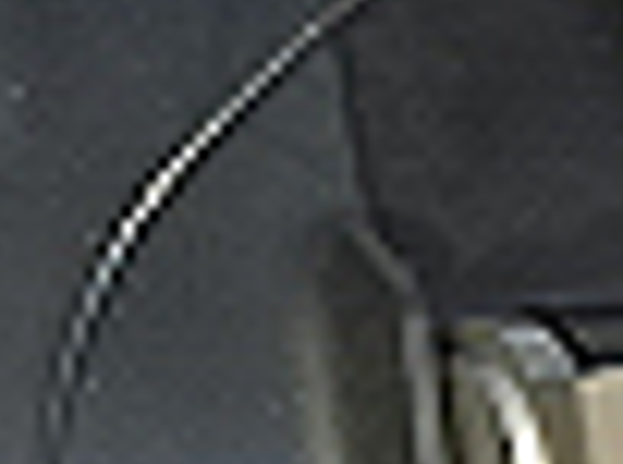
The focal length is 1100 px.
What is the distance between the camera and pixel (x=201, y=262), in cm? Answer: Pixel (x=201, y=262) lies at roughly 42.5 cm from the camera.
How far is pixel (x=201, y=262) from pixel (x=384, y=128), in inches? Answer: The Euclidean distance from pixel (x=201, y=262) to pixel (x=384, y=128) measures 4.9 in.
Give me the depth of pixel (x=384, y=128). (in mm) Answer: Pixel (x=384, y=128) is at a depth of 505 mm.
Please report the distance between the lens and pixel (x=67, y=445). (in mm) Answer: The distance between the lens and pixel (x=67, y=445) is 386 mm.
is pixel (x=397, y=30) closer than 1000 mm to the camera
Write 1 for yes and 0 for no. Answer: 1
